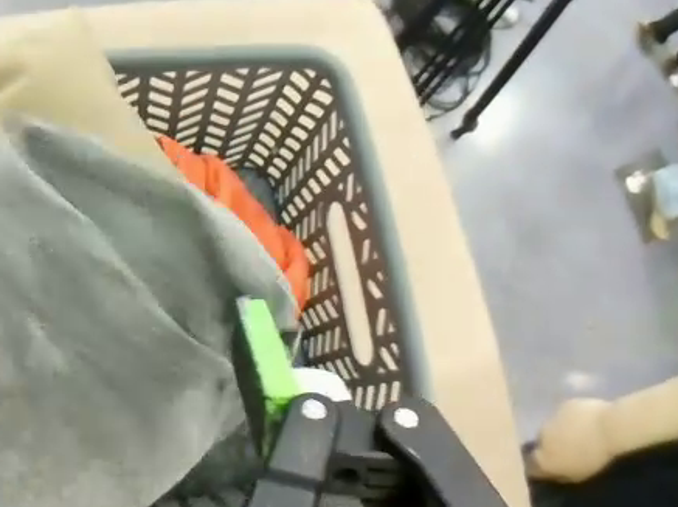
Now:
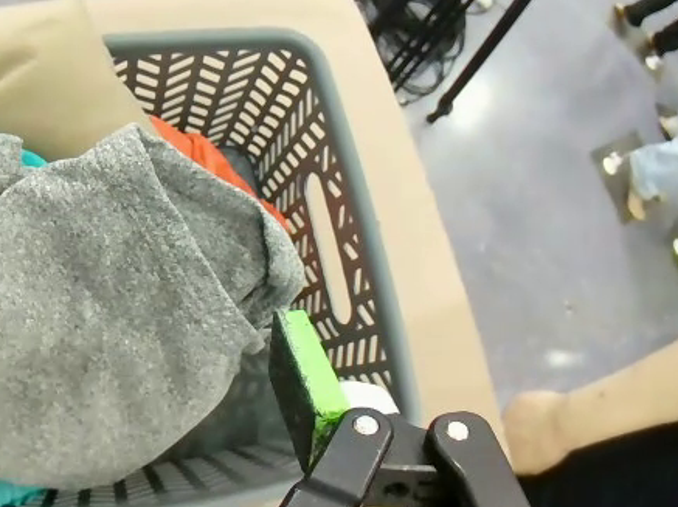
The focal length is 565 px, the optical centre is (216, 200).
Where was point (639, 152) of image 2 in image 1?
[663, 172]
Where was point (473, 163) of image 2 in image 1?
[497, 180]
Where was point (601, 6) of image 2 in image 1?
[626, 23]
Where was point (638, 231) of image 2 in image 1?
[660, 251]
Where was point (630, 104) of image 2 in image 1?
[654, 122]
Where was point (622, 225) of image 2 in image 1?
[645, 245]
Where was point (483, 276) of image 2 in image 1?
[504, 296]
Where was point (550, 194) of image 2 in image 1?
[573, 213]
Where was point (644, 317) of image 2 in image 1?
[664, 339]
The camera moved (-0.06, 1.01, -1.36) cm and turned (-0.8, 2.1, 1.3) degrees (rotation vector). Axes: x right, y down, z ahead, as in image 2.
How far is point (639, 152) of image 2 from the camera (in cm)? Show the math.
Same point in image 1: (663, 172)
Lens distortion: too large to triangulate
Estimated depth ≈ 123.7 cm
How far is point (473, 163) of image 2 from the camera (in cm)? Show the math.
Same point in image 1: (497, 180)
Lens distortion: too large to triangulate
Estimated depth ≈ 128.9 cm
